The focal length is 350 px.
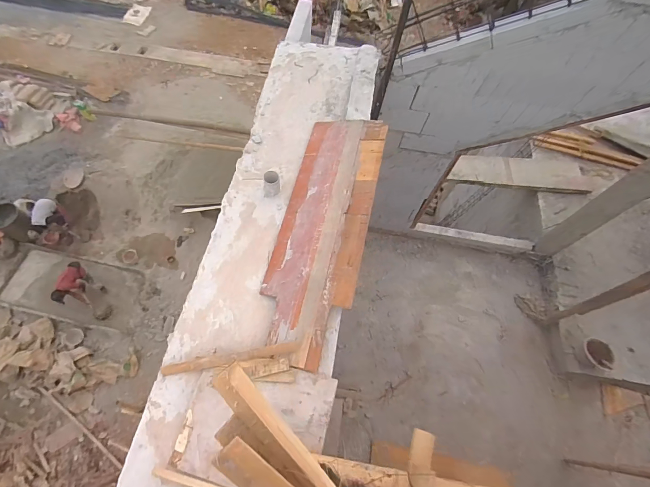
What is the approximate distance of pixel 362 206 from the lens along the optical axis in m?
1.492

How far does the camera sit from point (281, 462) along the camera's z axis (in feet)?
1.102

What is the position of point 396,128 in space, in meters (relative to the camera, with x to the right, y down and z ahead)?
(0.479, -0.781, 2.381)

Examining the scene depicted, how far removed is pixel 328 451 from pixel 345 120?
70.40 inches

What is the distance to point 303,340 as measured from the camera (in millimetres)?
1289

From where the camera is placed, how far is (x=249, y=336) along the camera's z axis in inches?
52.63

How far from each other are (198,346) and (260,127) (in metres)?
1.116

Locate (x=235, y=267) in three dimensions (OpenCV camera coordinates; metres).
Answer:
(-0.381, 0.101, 1.476)

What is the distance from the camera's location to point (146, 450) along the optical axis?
117.3 centimetres

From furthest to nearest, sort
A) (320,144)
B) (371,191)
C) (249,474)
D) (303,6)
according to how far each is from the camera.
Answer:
(303,6) > (320,144) > (371,191) > (249,474)

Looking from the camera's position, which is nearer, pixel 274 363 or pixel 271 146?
pixel 274 363

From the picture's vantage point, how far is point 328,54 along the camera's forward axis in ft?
6.635

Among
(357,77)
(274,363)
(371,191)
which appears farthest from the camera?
(357,77)

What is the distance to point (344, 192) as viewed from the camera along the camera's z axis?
1550 mm

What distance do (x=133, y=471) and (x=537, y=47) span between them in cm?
250.6

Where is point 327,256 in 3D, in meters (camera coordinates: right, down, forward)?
(0.008, 0.050, 1.421)

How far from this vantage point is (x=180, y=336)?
134.0cm

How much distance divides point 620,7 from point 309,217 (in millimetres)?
1651

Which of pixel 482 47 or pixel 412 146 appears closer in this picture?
pixel 482 47

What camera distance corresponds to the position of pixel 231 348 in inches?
51.66

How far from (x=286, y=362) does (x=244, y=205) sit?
72.6 centimetres

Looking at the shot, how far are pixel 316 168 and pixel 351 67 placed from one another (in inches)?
29.07
